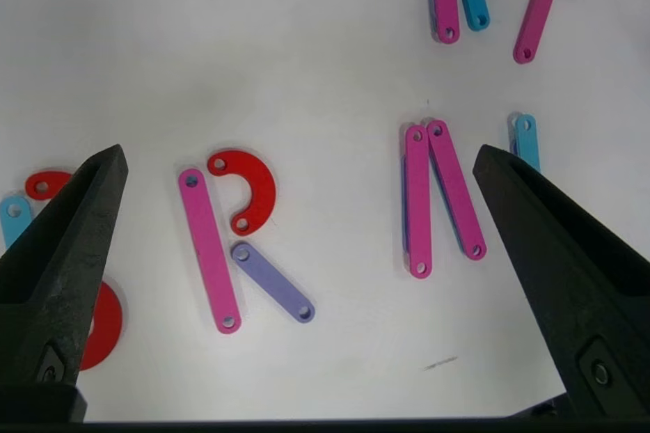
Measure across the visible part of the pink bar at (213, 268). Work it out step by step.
Physical span ≈ 13.2 cm
Edges: (188, 169), (230, 333)
Span in the image = √((230 - 188)² + (333 - 169)²) = 169 px
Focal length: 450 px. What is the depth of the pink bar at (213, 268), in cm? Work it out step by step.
Distance = focal length · physical span / span in the image = 450 · 13.2 / 169 = 35.1 cm
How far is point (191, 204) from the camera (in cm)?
34.0
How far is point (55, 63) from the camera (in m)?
0.329
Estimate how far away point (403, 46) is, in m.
0.388
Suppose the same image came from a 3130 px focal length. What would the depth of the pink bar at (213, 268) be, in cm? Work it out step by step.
Distance = focal length · physical span / span in the image = 3130 · 13.2 / 169 = 244.5 cm
